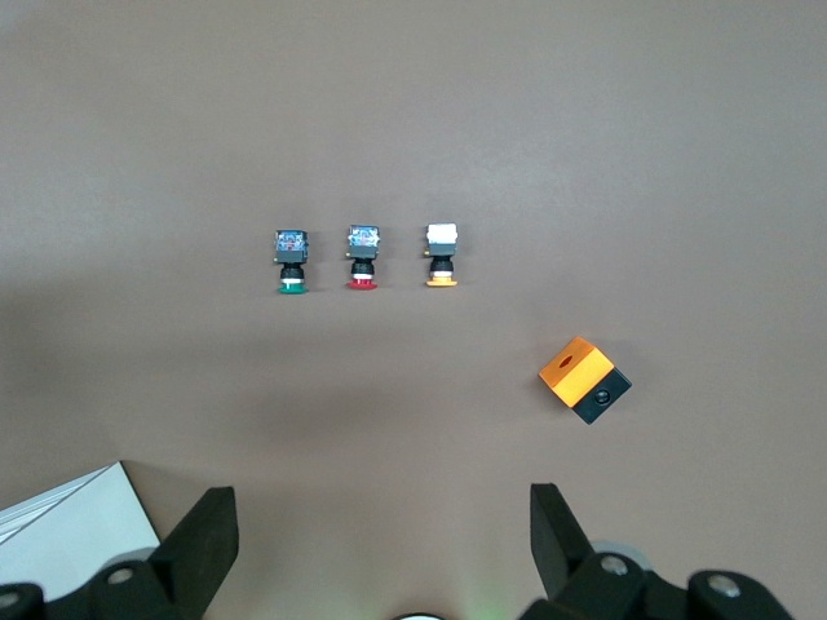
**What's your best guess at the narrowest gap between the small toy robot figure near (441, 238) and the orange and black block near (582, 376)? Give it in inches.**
6.1

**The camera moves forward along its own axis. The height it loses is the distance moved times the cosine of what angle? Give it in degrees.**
8

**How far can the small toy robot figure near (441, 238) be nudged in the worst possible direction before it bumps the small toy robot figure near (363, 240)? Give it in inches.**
2.3

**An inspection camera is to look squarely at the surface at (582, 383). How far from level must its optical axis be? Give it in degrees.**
85

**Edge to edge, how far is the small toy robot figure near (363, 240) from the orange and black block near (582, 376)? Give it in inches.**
9.3

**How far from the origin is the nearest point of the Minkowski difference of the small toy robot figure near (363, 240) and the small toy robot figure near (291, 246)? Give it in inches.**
1.9

